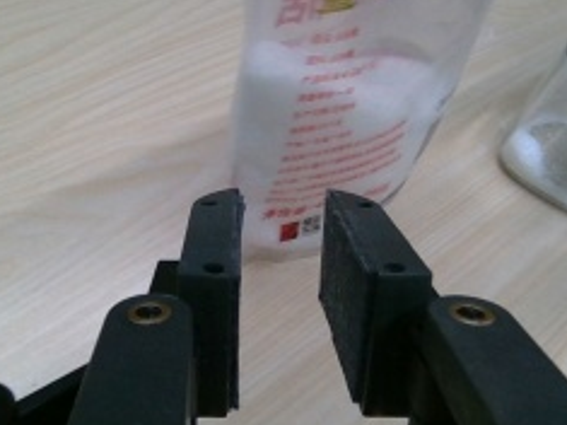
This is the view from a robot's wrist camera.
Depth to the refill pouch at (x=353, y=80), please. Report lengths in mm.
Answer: 148
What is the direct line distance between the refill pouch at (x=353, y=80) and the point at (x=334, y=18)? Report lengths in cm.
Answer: 2.3
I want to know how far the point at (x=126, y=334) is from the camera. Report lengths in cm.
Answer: 6.8
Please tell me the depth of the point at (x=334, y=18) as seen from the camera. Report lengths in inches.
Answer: 5.1
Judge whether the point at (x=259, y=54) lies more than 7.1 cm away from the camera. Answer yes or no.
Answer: Yes.
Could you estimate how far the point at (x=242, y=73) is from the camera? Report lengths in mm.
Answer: 137
